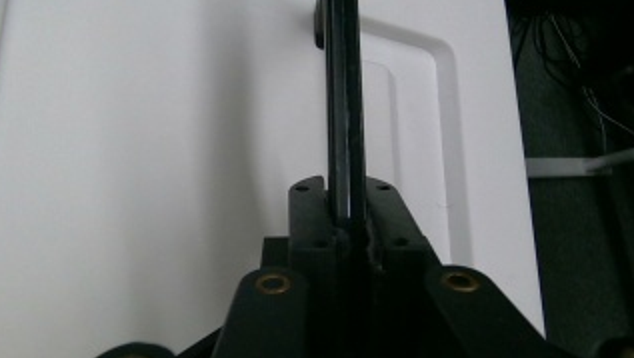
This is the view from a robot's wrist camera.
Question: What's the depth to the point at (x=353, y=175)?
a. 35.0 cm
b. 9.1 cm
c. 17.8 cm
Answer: b

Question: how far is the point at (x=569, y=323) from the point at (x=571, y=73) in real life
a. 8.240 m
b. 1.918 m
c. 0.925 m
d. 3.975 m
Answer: c

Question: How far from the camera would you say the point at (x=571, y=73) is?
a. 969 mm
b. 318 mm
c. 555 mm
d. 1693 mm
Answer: d

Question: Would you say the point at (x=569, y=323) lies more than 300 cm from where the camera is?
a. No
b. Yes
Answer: a

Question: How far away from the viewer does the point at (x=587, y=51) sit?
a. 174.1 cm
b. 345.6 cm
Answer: a

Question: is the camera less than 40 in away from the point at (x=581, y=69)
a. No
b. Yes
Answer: a

